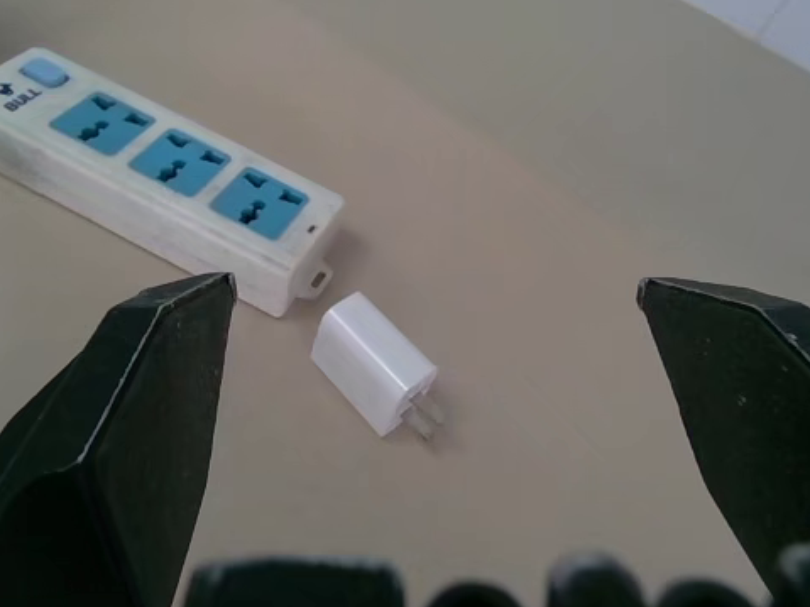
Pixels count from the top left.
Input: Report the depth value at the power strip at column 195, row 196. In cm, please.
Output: 28.1 cm
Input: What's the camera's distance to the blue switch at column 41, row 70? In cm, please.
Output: 30.5 cm
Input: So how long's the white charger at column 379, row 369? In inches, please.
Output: 2.7 in
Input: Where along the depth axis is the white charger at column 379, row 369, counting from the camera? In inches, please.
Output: 10.1 in
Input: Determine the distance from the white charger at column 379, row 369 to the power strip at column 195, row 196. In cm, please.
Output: 10.6 cm
